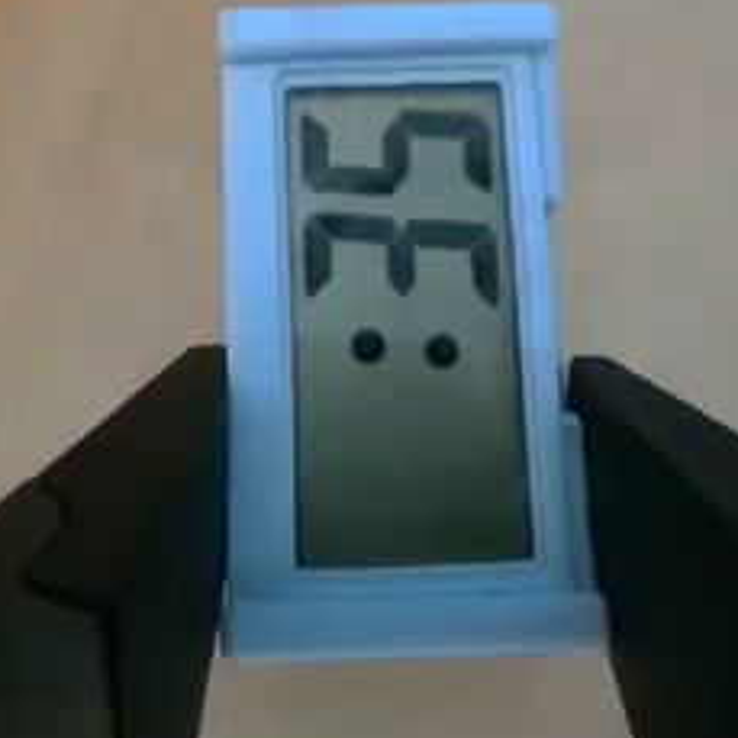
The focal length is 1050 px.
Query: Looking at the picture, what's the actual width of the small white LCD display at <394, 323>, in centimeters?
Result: 3.2 centimeters.
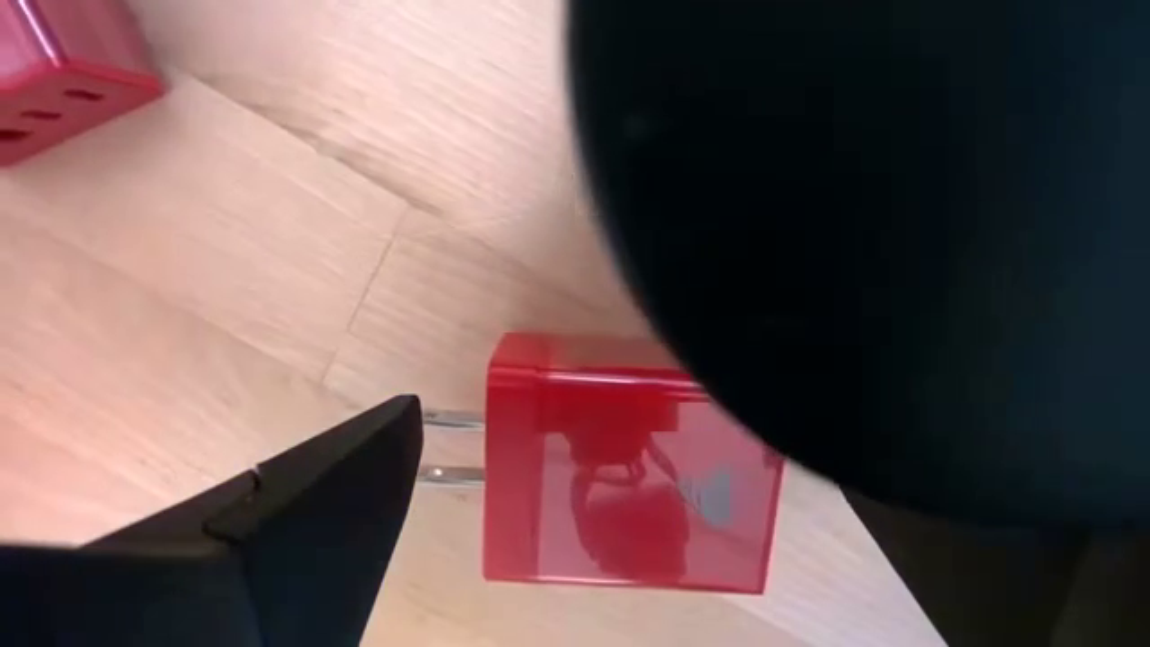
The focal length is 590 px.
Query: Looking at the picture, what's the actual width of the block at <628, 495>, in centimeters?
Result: 5.5 centimeters.
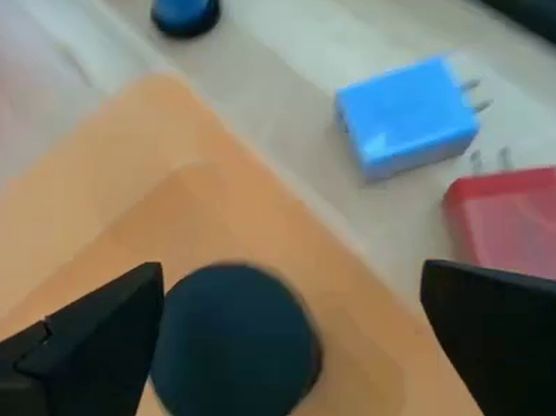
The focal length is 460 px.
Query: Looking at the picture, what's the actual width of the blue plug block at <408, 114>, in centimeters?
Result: 5.8 centimeters.
